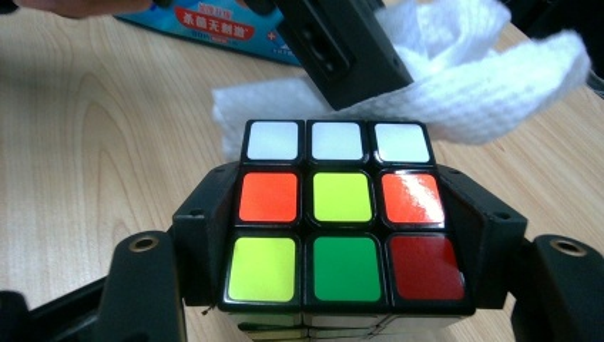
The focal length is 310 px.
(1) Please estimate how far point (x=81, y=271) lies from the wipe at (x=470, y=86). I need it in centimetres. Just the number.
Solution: 18.1
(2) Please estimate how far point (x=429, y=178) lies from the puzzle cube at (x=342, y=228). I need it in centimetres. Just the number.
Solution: 2.6
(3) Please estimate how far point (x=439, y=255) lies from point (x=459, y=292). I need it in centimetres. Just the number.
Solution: 0.8
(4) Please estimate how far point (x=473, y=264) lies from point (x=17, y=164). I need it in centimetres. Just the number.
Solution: 21.8
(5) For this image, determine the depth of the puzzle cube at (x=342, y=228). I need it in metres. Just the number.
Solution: 0.068
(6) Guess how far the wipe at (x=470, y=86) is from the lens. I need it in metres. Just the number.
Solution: 0.096
